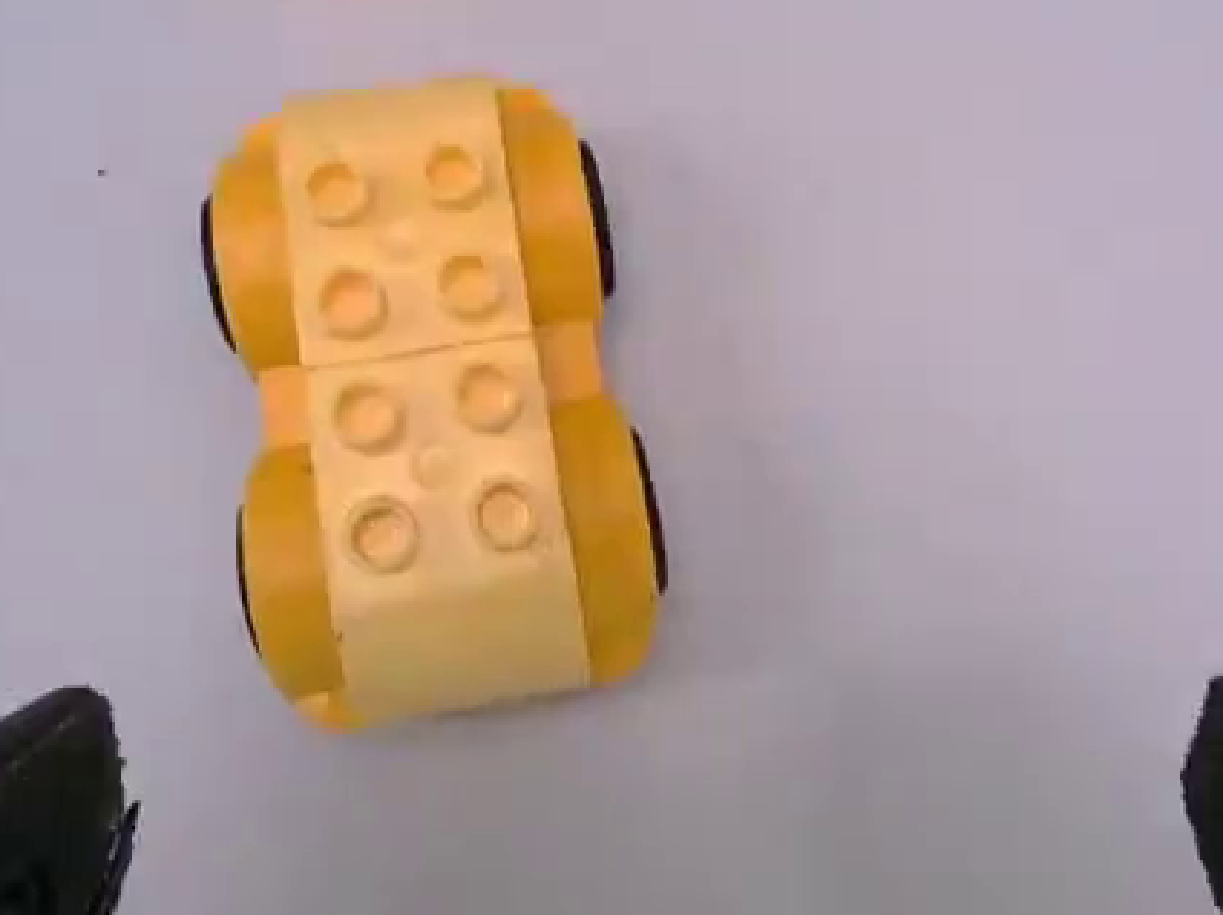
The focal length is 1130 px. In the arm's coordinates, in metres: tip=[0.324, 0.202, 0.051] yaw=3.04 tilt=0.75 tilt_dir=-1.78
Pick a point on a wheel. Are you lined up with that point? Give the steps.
Wheel: at (588, 168)
Spot straight below the gripper: (607, 713)
Offset right in the image ≈ -0.005 m
Offset up in the image ≈ 0.084 m
Image right, in the arm's axes = (cos(yaw), sin(yaw)) = (cos(3.04), sin(3.04)) = (-0.995, 0.101)
Image up, in the arm's axes = (-sin(yaw), cos(yaw)) = (-0.101, -0.995)
Move = offset right · image right + offset up · image up = -0.005 · (-0.995, 0.101) + 0.084 · (-0.101, -0.995) = (-0.004, -0.084) m
Goal = tip + move = (0.324, 0.202) + (-0.004, -0.084) = (0.320, 0.118) m
Length of the move = √((-0.004)² + (-0.084)²) = 0.084 m
Lined up (within 0.02 m)? 0.084 ≥ 0.02, so no
